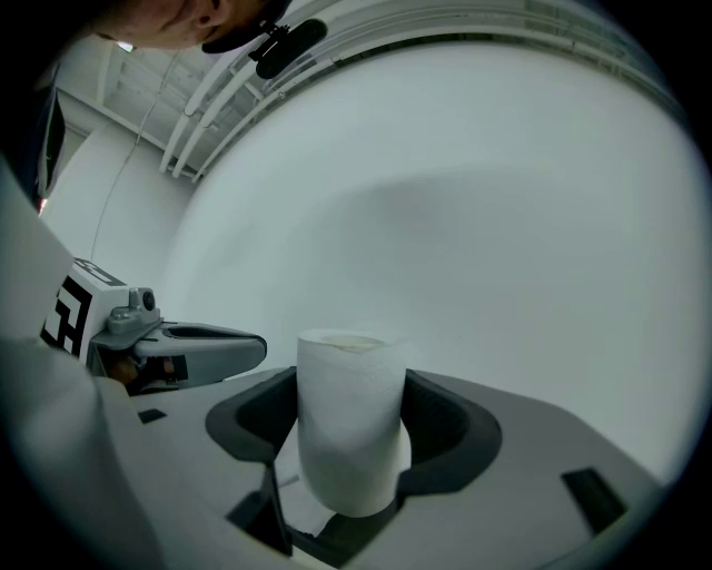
i need the depth for the roll at <350, 422>

Approximately 6.2 cm.

Determine the distance from the spot at pixel <287, 155> to the roll at <350, 422>.

Around 49.1 cm, point to point.

the depth at the spot at pixel <287, 155>?

Its depth is about 33.2 cm.

From the viewpoint of this shot, is the spot at pixel <323, 210> under 10 cm away?

No

Where along the depth axis is the spot at pixel <371, 367>, counting from the camera?

6.5 cm or so.

Quick one: depth of the spot at pixel <457, 155>?

That's 15.5 cm.

Work out how far the spot at pixel <419, 326> is from the camera's viewpoint.

Close to 13.5 cm.

